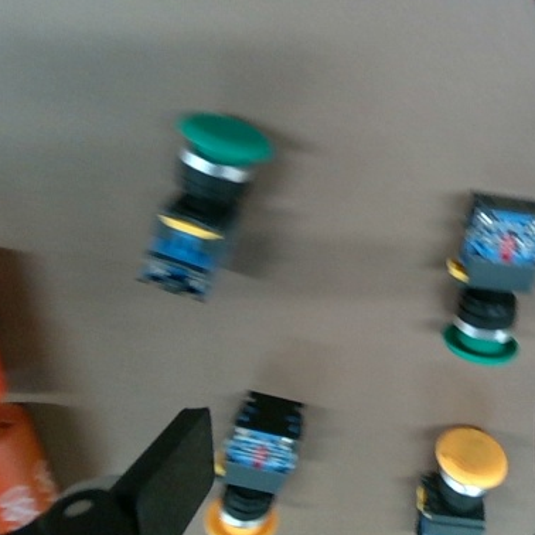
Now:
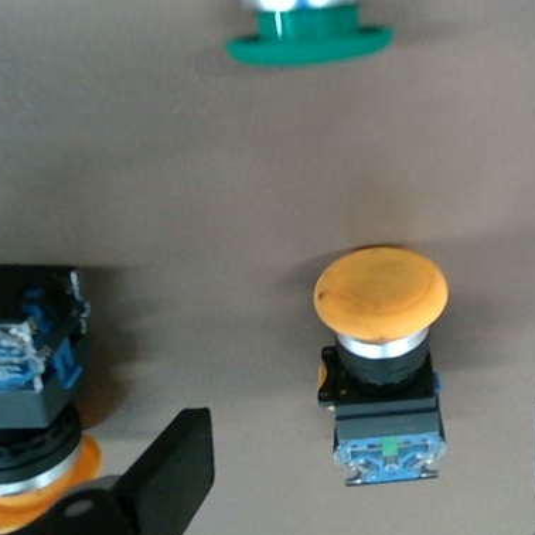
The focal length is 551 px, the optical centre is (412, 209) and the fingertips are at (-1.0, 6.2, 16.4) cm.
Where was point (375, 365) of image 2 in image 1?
[459, 497]
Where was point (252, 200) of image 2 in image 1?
[411, 390]
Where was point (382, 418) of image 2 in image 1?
[454, 527]
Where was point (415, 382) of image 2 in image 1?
[475, 510]
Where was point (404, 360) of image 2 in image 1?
[475, 497]
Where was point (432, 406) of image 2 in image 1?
[482, 526]
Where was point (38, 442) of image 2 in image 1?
[265, 500]
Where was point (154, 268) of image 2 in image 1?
[345, 413]
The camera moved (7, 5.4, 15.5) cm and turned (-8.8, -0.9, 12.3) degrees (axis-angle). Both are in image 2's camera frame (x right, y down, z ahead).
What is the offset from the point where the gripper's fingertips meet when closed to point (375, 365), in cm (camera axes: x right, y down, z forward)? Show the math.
Same point in image 1: (459, 497)
Lens distortion: small
Corrected for the turn = (459, 497) rotated by (8.8, 0.9, -12.3) degrees = (512, 382)
Parallax in x = 512 - 375 = 137 px
Pixels from centre = 512 - 412 = 100 px
Depth = (focal length * move right - pixels from centre * move ahead) / parallax = (551 * 7 - 100 * 15.5) / 137 = (3857 - 1550) / 137 = 2307 / 137 = 16.8 cm
Right of the camera = (x - centre x) * depth / focal length = (375 - 412) * 16.8 / 551 = -1.1 cm
Down from the camera = (y - centre y) * depth / focal length = (365 - 209) * 16.8 / 551 = 4.8 cm
Offset = (right, down, depth) - fingertips = (-1.1, 4.8, 16.8) - (-1.0, 6.2, 16.4) = (-0.1, -1.4, 0.4) cm
Is that point where the fingertips would close? maybe
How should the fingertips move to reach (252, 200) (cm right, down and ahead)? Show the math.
Same point in image 1: (411, 390)
Lens distortion: small
Corrected for the turn = (411, 390) rotated by (8.8, 0.9, -12.3) degrees = (448, 296)
Parallax in x = 448 - 252 = 196 px
Pixels from centre = 448 - 412 = 36 px
Depth = (focal length * move right - pixels from centre * move ahead) / parallax = (551 * 7 - 36 * 15.5) / 196 = (3857 - 558) / 196 = 3299 / 196 = 16.8 cm
Right of the camera = (x - centre x) * depth / focal length = (252 - 412) * 16.8 / 551 = -4.9 cm
Down from the camera = (y - centre y) * depth / focal length = (200 - 209) * 16.8 / 551 = -0.3 cm
Offset = (right, down, depth) - fingertips = (-4.9, -0.3, 16.8) - (-1.0, 6.2, 16.4) = (-3.9, -6.5, 0.4) cm
Is that point where the fingertips would close? no
